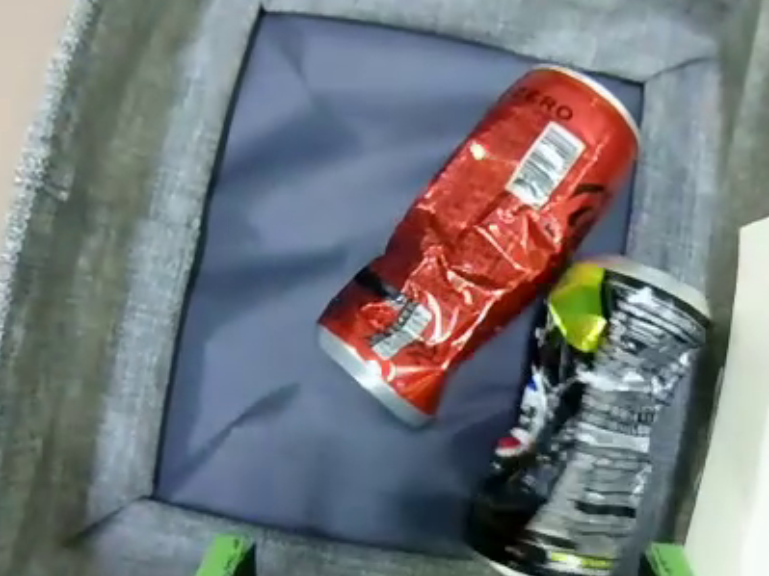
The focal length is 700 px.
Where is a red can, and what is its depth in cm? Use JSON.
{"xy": [482, 210], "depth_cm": 21.6}
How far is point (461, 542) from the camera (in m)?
0.258
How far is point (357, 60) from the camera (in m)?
0.260
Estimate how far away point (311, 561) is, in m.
0.248
